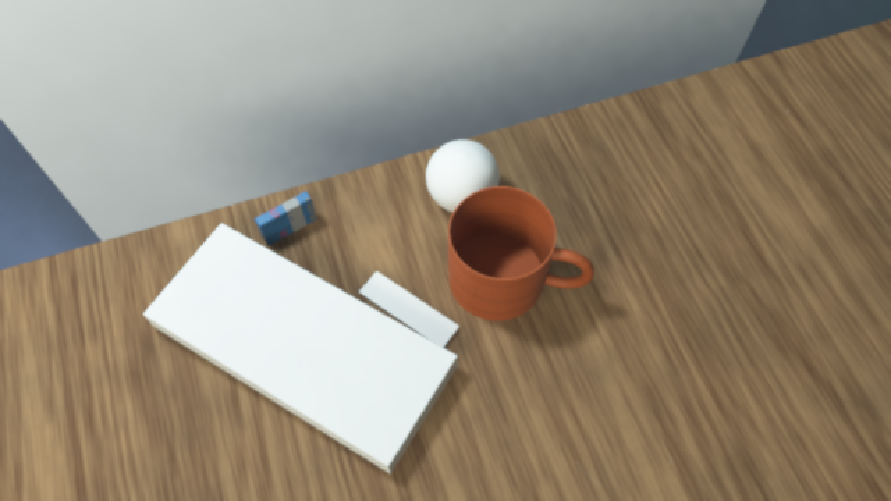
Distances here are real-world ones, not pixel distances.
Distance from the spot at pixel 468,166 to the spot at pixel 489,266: 9.2 centimetres
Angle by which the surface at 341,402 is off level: 0°
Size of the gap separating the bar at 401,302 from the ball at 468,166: 8.2 centimetres
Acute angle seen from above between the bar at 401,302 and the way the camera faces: 54°
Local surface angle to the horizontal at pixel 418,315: 0°
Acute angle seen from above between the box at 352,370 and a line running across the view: 31°
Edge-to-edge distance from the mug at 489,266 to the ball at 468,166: 1.4 centimetres
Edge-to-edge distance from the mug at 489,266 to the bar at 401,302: 1.7 centimetres
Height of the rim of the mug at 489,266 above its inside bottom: 7.7 centimetres
